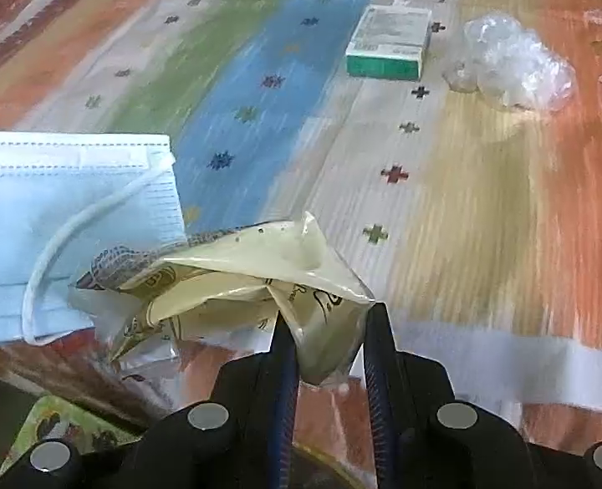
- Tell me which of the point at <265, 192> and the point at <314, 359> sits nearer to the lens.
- the point at <314, 359>
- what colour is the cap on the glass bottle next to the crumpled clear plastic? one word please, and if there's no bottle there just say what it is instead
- box
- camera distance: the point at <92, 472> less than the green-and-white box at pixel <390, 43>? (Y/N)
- Y
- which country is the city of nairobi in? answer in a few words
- it's in kenya
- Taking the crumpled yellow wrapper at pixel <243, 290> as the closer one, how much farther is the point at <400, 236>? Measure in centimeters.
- approximately 21.5 centimeters
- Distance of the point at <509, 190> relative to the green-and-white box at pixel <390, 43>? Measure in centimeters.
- approximately 18.9 centimeters
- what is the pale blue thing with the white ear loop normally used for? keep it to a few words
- covering the nose and mouth
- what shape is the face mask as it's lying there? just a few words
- a flat rectangle
